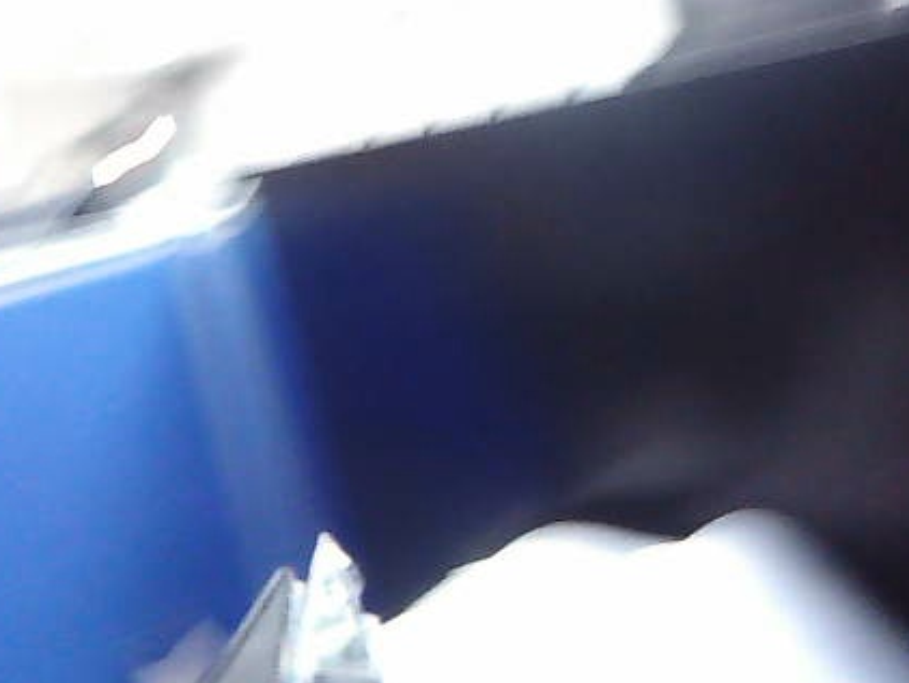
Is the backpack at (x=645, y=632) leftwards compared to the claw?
no
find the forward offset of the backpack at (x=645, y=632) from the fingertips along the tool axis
roughly 190 millimetres
